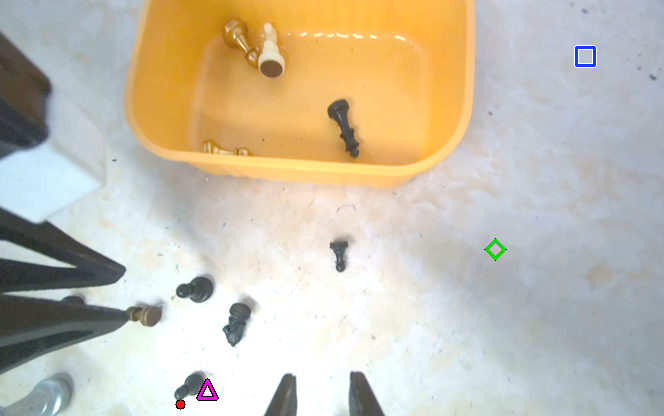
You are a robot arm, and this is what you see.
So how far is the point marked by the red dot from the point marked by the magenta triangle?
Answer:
2.6 centimeters
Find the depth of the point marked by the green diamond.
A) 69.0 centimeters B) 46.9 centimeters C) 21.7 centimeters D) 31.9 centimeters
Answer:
C
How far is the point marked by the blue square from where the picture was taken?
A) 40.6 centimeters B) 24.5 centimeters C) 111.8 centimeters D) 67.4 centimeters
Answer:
B
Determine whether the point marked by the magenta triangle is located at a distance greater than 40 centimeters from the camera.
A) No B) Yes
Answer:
A
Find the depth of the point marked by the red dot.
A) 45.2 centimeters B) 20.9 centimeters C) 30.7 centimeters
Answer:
B
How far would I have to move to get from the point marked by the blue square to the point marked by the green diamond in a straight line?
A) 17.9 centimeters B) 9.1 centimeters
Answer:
A
